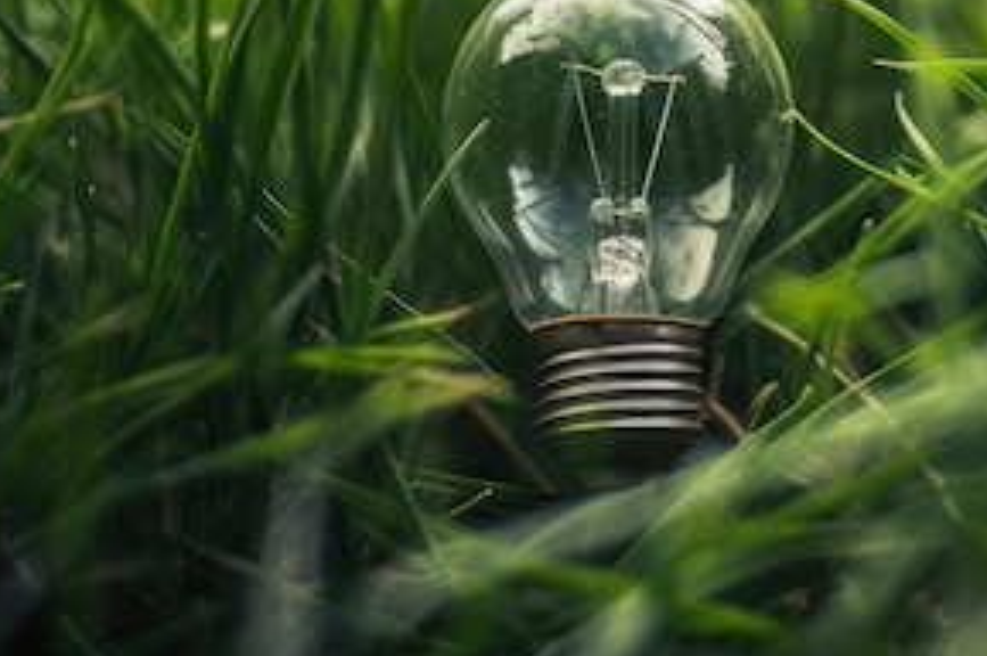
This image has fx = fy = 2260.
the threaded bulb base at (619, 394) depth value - 36.2 cm
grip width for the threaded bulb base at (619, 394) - 2.6 cm
